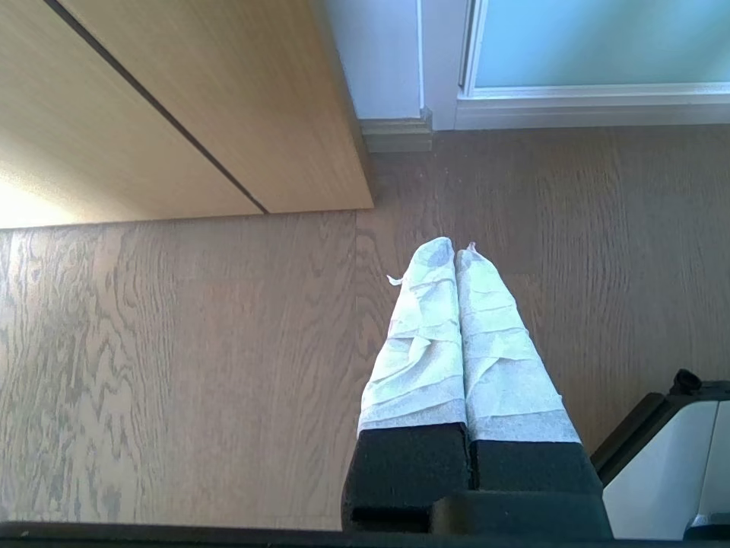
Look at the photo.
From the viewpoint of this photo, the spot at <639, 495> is 16.9 in away.
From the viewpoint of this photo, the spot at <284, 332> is 29.1 in away.
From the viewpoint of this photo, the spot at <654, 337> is 27.1 in away.
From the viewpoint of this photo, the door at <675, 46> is 23.1 in away.
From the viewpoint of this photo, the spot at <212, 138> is 20.3 in away.
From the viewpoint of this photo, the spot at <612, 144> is 29.5 in away.
